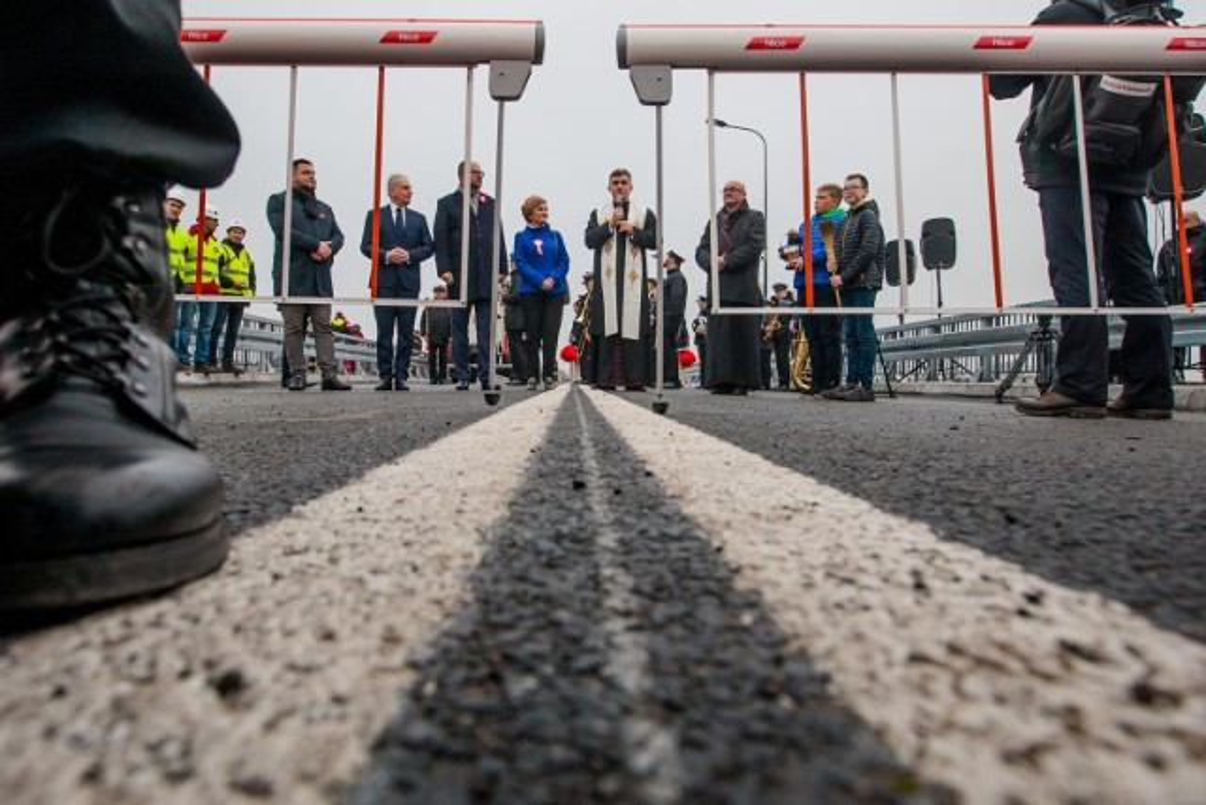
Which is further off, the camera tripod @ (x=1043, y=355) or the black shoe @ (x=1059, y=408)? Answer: Probably the camera tripod.
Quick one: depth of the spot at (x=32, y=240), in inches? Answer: Approximately 53.1 inches.
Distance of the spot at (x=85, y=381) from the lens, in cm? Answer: 131.0 centimetres.
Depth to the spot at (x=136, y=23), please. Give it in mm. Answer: The camera is 1435 millimetres from the spot at (x=136, y=23).
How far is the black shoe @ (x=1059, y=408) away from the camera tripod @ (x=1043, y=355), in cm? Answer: Estimated: 211.6 centimetres.
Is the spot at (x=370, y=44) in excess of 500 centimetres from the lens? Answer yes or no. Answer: no
